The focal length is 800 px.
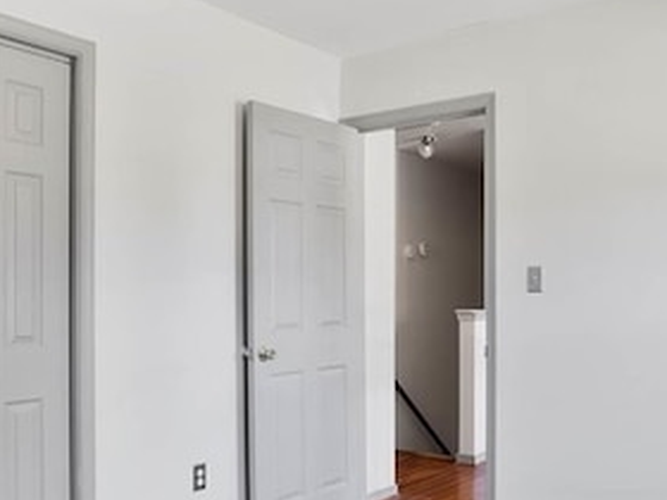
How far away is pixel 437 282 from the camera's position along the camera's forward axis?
271 inches

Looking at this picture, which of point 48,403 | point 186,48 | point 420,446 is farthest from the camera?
point 420,446

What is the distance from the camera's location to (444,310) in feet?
22.6

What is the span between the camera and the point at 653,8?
10.7ft

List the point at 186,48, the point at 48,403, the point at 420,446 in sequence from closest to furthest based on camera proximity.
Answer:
the point at 48,403, the point at 186,48, the point at 420,446

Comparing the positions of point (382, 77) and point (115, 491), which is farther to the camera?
point (382, 77)

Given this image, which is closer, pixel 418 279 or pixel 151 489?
pixel 151 489

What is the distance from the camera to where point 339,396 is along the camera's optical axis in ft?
13.0

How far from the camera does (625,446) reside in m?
3.23

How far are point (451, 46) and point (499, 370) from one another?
1534 millimetres

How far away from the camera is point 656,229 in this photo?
10.5 feet

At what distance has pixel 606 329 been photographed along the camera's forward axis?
330 centimetres

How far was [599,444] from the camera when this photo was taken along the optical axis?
330cm

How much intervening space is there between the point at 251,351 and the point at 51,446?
3.13 feet

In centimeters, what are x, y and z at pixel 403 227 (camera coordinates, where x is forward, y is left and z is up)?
(652, -58, 18)

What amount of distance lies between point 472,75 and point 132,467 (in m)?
2.28

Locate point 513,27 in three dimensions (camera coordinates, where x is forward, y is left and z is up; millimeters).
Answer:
(3639, -811, 995)

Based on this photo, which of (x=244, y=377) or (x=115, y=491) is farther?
(x=244, y=377)

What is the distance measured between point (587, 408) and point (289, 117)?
184 centimetres

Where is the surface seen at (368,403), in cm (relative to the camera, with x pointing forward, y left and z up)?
(440, -19, -86)

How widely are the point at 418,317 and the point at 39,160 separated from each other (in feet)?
14.1

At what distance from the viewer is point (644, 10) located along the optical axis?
3.29 metres

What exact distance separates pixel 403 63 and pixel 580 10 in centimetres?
89
